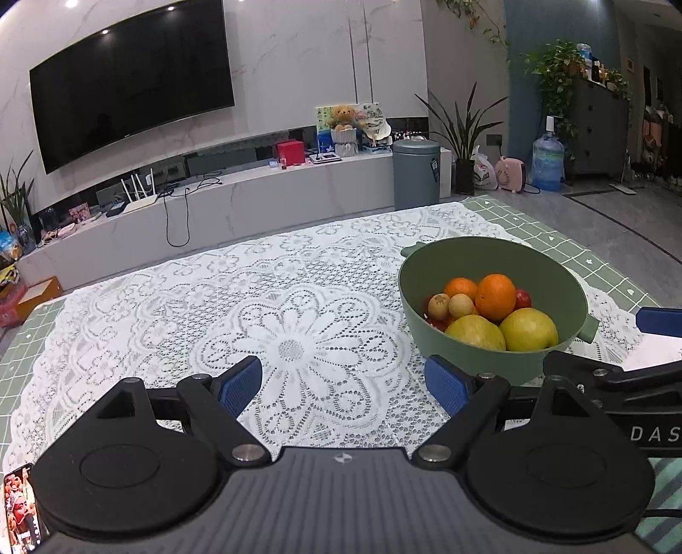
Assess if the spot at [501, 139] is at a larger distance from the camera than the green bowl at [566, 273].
yep
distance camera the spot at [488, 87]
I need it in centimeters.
around 179 cm
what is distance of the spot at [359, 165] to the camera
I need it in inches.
around 64 in
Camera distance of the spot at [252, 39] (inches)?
around 51 in
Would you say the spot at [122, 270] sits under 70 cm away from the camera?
nope
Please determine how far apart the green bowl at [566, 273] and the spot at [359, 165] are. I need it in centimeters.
around 148 cm
